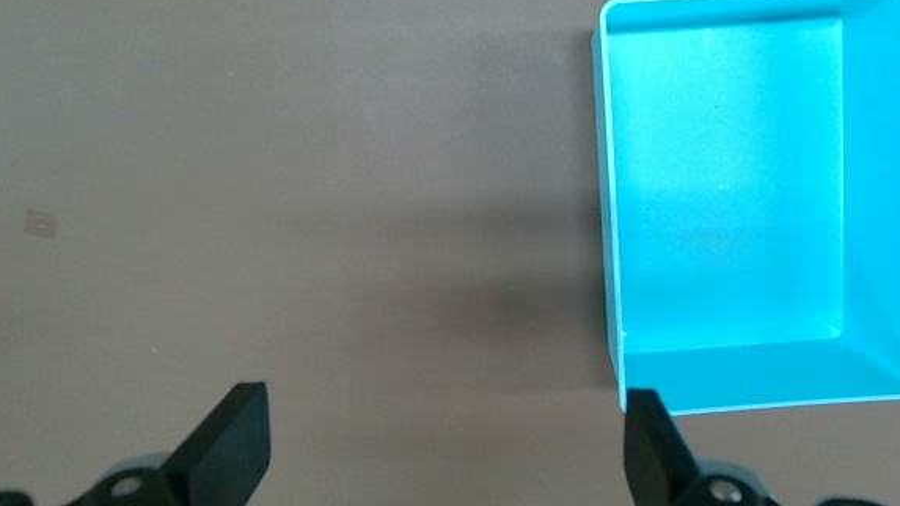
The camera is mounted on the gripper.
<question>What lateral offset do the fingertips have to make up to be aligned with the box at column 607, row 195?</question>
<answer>right by 108 millimetres</answer>
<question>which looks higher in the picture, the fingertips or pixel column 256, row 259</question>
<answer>pixel column 256, row 259</answer>
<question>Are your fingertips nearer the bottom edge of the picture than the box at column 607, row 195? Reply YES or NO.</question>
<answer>YES</answer>
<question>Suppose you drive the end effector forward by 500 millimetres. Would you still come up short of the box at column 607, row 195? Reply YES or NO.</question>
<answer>NO</answer>
